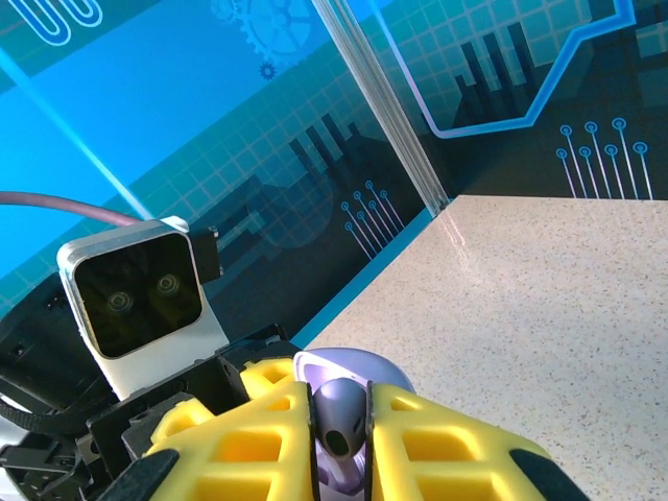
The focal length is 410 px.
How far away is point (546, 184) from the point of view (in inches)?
27.68

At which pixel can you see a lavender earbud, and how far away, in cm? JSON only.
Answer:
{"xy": [338, 418], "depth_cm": 8.3}

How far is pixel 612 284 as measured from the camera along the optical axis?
50.6cm

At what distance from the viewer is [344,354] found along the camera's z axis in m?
0.115

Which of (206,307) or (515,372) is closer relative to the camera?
(206,307)

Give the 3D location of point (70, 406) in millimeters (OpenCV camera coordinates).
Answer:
(-134, 77, 205)

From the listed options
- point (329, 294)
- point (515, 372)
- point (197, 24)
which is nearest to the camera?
point (515, 372)

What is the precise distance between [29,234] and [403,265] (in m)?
0.625

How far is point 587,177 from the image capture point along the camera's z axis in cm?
63.5

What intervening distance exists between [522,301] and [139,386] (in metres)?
0.524

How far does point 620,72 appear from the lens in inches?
19.86

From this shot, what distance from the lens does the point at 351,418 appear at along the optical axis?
83mm

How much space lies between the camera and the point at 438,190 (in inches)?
36.67

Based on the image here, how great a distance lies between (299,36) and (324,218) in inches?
13.77

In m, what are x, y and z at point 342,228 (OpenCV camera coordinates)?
(0.016, -0.056, 0.865)

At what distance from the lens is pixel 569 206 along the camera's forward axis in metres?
0.667

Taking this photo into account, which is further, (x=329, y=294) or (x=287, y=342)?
(x=329, y=294)

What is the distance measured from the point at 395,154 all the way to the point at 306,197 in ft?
0.769
